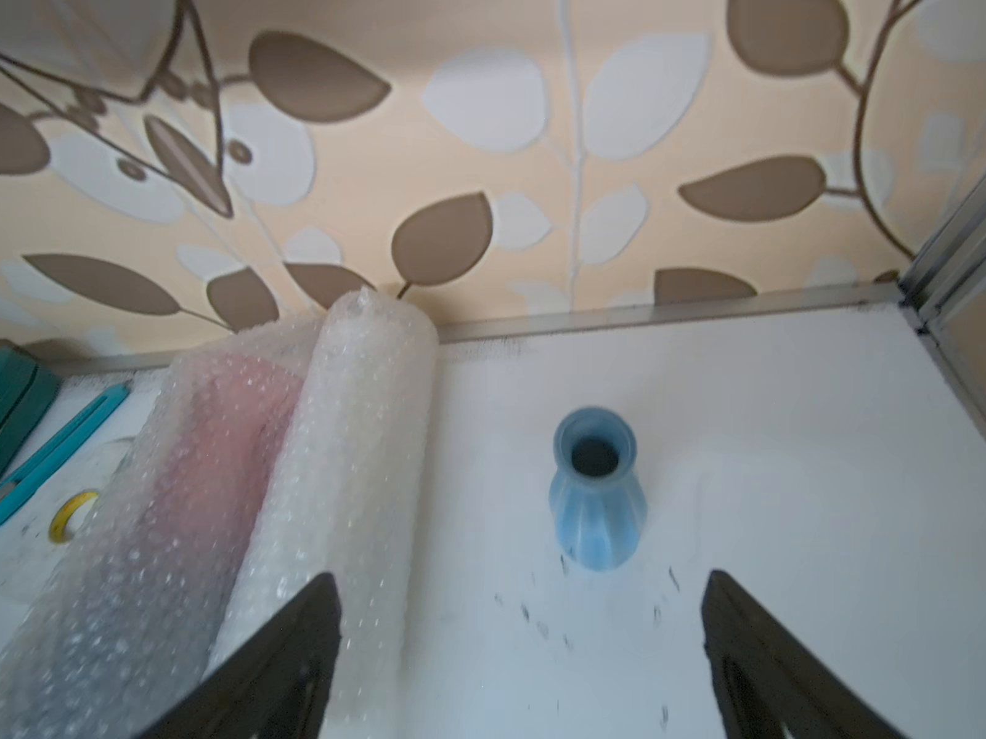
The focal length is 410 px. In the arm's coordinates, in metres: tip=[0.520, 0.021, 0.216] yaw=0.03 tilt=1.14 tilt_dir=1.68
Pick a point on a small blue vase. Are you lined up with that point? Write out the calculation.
Small blue vase: at (597, 496)
Where the gripper would land, going straight down: (560, 670)
Error right in the picture: about 0.027 m
Error up in the picture: about 0.058 m
Picture right, in the arm's axes = (cos(yaw), sin(yaw)) = (cos(0.03), sin(0.03)) = (1.000, 0.030)
Picture up, in the arm's axes = (-sin(yaw), cos(yaw)) = (-0.030, 1.000)
Move = error right * picture right + error up * picture up = 0.027 * (1.000, 0.030) + 0.058 * (-0.030, 1.000) = (0.025, 0.059) m
Target = tip + move = (0.520, 0.021) + (0.025, 0.059) = (0.545, 0.080) m
Length of the move = sqrt(0.025^2 + 0.059^2) = 0.064 m
Lined up (within 0.02 m)? 0.064 >= 0.02, so no
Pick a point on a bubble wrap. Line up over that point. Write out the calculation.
Bubble wrap: at (342, 496)
Where the gripper would land, going straight down: (560, 670)
Error right in the picture: about -0.119 m
Error up in the picture: about 0.073 m
Picture right, in the arm's axes = (cos(yaw), sin(yaw)) = (cos(0.03), sin(0.03)) = (1.000, 0.030)
Picture up, in the arm's axes = (-sin(yaw), cos(yaw)) = (-0.030, 1.000)
Move = error right * picture right + error up * picture up = -0.119 * (1.000, 0.030) + 0.073 * (-0.030, 1.000) = (-0.121, 0.069) m
Target = tip + move = (0.520, 0.021) + (-0.121, 0.069) = (0.399, 0.090) m
Length of the move = sqrt((-0.121)^2 + 0.069^2) = 0.139 m
Already lined up (within 0.02 m)? 0.139 >= 0.02, so no
